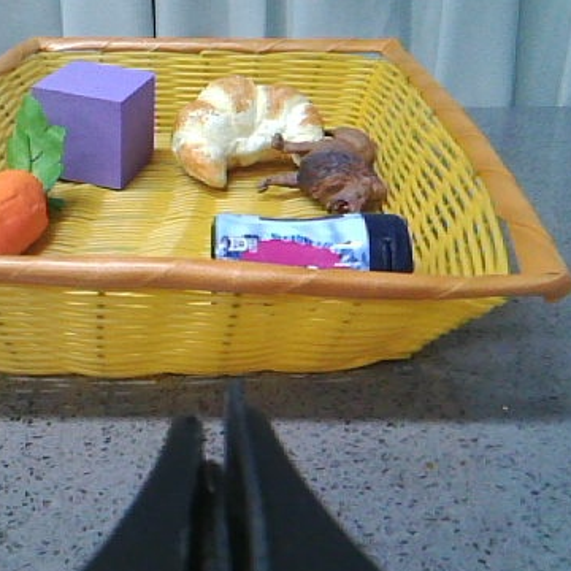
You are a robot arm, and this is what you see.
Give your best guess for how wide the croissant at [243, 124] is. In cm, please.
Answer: I'd estimate 6.2 cm.
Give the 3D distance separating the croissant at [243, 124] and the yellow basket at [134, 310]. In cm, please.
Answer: Best guess: 26.1 cm.
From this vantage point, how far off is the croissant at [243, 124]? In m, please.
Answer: Close to 0.497 m.
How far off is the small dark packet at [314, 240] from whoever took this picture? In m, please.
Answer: Roughly 0.307 m from the viewpoint.
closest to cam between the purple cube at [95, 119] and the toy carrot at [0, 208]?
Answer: Going with the toy carrot.
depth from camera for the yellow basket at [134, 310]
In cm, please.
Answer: 26.2 cm, roughly.
